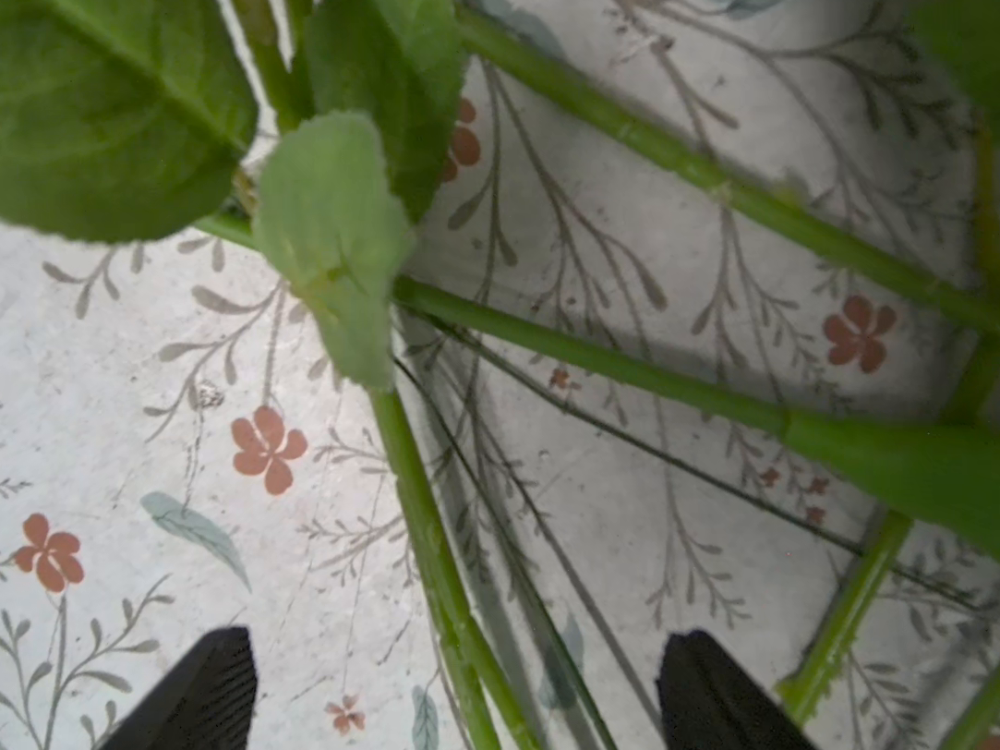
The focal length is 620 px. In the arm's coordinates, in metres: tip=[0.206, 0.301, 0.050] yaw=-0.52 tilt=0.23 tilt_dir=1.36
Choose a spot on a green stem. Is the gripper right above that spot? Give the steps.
Green stem: pixel (437, 533)
Spot straight below the gripper: (480, 503)
Gap right in the image ≈ -0.009 m
Gap up in the image ≈ -0.004 m
Image right, in the arm's axes = (cos(yaw), sin(yaw)) = (cos(-0.52), sin(-0.52)) = (0.868, -0.497)
Image up, in the arm's axes = (-sin(yaw), cos(yaw)) = (0.497, 0.868)
Move = gap right · image right + gap up · image up = -0.009 · (0.868, -0.497) + (-0.004) · (0.497, 0.868) = (-0.010, 0.001) m
Goal = tip + move = (0.206, 0.301) + (-0.010, 0.001) = (0.196, 0.302) m
Distance to move = √((-0.010)² + 0.001²) = 0.010 m
Lined up (within 0.02 m)? 0.010 < 0.02, so yes
